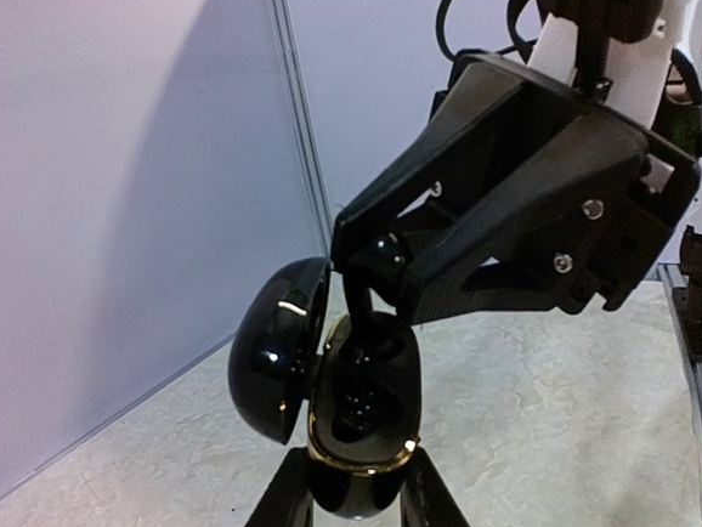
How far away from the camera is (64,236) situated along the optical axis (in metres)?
0.496

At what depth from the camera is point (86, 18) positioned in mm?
478

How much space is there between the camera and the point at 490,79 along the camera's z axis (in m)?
0.116

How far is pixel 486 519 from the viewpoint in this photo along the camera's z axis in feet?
0.965

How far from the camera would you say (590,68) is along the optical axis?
0.106 meters

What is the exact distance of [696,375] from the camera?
357mm

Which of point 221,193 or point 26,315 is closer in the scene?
point 26,315

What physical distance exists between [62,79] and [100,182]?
0.172 metres

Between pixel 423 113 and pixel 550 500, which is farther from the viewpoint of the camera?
pixel 423 113

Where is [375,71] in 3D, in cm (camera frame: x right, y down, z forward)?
(5.1, -39.4, 78.7)

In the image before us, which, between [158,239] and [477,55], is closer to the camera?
[477,55]

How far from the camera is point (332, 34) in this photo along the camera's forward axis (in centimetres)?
80.2

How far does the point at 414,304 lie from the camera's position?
0.086 meters

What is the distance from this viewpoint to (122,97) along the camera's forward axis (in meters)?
0.555

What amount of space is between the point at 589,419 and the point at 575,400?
0.036m

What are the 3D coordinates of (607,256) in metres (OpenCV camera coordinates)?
(0.088, -0.002, 0.124)

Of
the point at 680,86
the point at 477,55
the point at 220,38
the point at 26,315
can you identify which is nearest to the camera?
the point at 477,55

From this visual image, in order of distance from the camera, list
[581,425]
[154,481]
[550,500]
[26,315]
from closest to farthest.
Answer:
[550,500], [581,425], [154,481], [26,315]

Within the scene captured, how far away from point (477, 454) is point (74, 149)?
2.137ft

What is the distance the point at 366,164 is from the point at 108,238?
21.56 inches

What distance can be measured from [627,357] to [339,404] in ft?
1.662

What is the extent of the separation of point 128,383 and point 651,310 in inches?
32.24

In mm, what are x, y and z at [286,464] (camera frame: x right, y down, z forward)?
(-14, 44, 83)
